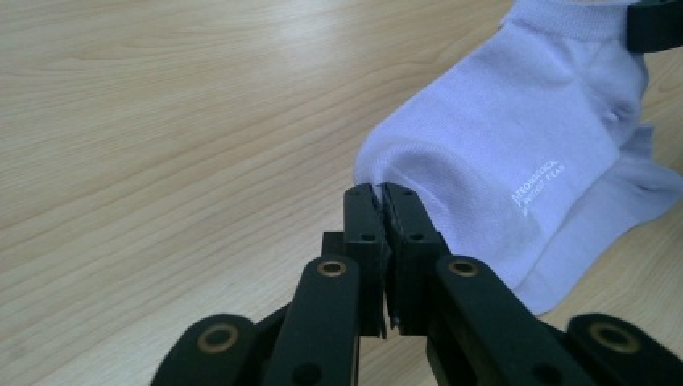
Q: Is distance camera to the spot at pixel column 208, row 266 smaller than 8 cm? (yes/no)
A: No
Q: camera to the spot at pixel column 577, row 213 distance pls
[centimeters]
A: 21.5 cm
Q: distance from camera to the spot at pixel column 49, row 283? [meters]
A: 0.158 m
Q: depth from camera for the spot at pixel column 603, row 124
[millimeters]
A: 164 mm
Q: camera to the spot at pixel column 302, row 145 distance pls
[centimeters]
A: 21.6 cm
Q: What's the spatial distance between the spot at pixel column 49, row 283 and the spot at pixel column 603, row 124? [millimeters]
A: 268 mm
